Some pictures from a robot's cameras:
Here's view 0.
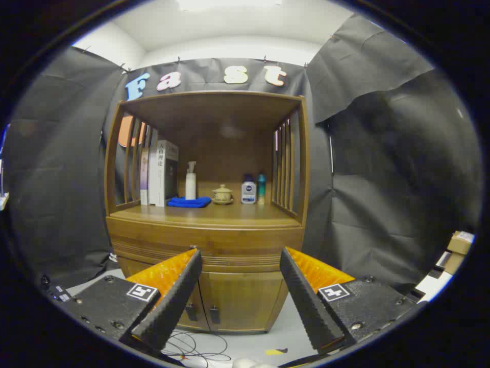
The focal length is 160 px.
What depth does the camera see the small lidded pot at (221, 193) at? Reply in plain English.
I'd estimate 0.642m.
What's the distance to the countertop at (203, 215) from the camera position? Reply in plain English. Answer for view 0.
It's roughly 0.455m from the lens.
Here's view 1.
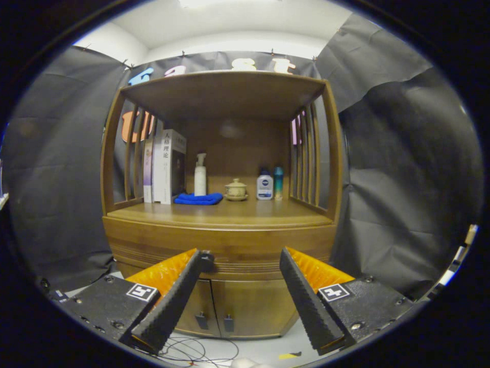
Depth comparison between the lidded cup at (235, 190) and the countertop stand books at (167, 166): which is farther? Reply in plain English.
It's the lidded cup.
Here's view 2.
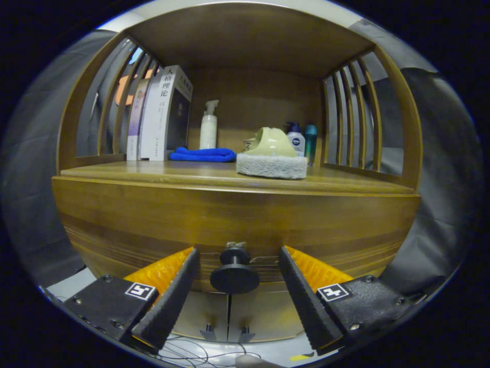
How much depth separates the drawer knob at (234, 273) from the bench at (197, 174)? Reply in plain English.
About 0.041m.
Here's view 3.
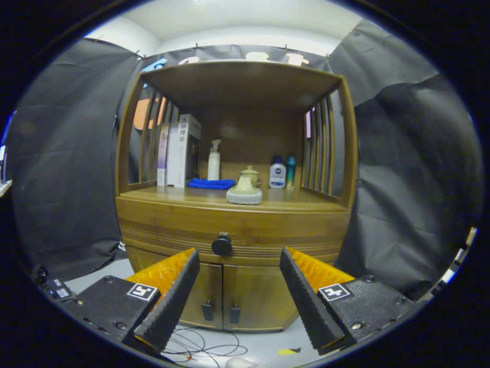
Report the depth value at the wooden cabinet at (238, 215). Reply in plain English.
I'd estimate 0.306m.
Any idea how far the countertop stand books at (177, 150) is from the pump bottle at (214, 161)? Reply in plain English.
About 0.164m.
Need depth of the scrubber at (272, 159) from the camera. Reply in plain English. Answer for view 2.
0.141m from the camera.
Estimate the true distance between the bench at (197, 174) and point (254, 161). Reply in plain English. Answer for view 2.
0.053m or so.
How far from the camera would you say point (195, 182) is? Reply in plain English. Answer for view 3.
Approximately 0.514m.
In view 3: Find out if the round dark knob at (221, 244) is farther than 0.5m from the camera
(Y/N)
N
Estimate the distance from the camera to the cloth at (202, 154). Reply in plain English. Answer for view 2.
It's 0.333m away.
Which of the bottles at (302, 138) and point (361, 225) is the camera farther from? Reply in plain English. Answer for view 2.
It would be the bottles at (302, 138).
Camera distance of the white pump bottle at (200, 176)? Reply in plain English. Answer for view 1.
Approximately 0.603m.
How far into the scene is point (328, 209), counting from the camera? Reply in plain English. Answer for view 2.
Estimated at 0.134m.
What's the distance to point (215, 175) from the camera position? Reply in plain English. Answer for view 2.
Approximately 0.141m.
